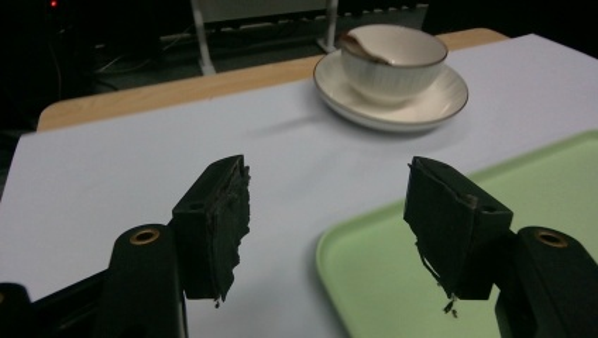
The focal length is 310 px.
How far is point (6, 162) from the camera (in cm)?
119.2
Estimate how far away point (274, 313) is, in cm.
20.1
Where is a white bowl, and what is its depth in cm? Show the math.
Location: (391, 75)
Opposite edges: (343, 64), (442, 64)
Size in pixels = 442 - 343 = 99 px
Real size ≈ 10.0 cm
Depth = focal length * real size / size in pixels = 310 * 10.0 / 99 = 31.3 cm
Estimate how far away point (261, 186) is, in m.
0.279
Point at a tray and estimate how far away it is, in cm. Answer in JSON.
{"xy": [389, 299], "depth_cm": 20.5}
